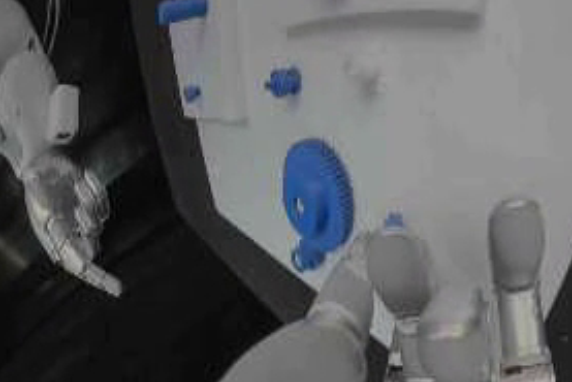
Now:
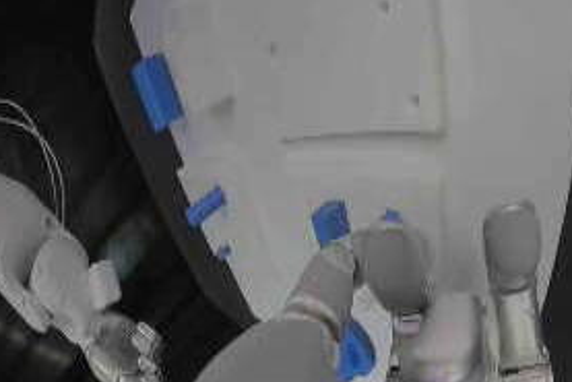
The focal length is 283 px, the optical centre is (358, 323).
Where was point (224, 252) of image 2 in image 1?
[192, 94]
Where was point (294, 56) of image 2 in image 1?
out of view
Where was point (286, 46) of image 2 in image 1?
out of view
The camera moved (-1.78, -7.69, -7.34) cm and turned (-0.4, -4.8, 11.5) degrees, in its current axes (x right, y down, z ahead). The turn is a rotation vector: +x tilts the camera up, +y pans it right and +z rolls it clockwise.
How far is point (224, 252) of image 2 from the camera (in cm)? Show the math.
Match in image 1: (192, 94)
Lens distortion: too large to triangulate
Depth by eye: about 29.0 cm
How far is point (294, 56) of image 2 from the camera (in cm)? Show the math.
Match in image 1: out of view, so can't triangulate
Depth by eye: about 11.7 cm
